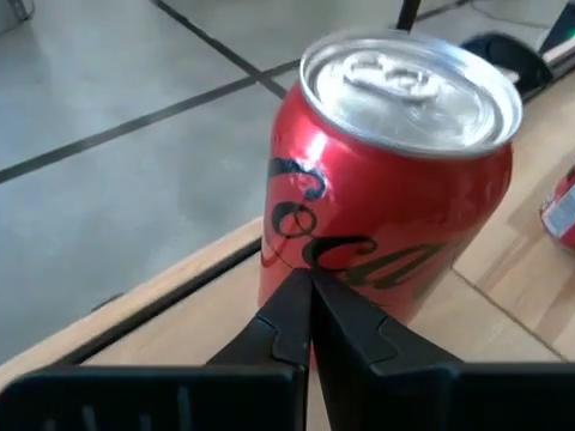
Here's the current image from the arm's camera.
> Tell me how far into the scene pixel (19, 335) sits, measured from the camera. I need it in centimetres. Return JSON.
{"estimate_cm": 104.9}
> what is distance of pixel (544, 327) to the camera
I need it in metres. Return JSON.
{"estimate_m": 0.245}
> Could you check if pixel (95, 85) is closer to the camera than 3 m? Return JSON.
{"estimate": true}
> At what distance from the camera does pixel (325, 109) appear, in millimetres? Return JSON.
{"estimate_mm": 93}
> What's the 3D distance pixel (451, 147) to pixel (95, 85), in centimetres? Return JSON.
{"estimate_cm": 211.8}
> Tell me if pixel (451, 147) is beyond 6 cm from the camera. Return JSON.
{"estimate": true}
